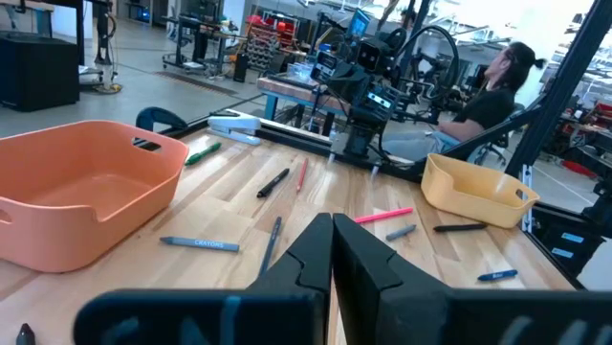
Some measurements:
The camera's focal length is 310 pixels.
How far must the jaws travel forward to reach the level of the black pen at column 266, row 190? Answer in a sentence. The axial distance from the jaws to the black pen at column 266, row 190 is 37.6 centimetres.
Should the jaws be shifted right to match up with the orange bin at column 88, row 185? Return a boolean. false
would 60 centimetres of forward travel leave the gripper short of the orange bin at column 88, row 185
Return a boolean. false
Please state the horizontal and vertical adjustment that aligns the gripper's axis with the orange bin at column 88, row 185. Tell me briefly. Move the gripper 29.8 centimetres left and 9.4 centimetres down.
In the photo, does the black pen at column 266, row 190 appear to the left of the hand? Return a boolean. true
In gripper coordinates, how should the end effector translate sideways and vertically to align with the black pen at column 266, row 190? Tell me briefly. It's 8.0 centimetres left and 14.2 centimetres down.
